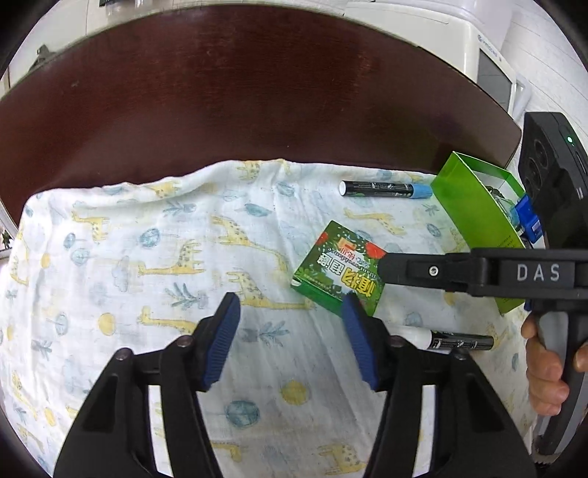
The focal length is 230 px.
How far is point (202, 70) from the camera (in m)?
0.113
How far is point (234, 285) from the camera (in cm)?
15.0
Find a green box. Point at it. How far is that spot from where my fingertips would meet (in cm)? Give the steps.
Where the fingertips would meet: at (295, 301), depth ≈ 13.1 cm
Green box: at (340, 264), depth ≈ 15.1 cm
Forward = object depth − fingertip depth = 15.1 − 13.1 = 2.0 cm
Right of the fingertips ≈ 3.0 cm
Down from the fingertips ≈ -2.0 cm
Distance = √(forward² + right² + down²) = √(2.0² + 3.0² + (-2.0)²) = 4.1 cm
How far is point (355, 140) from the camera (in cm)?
19.7
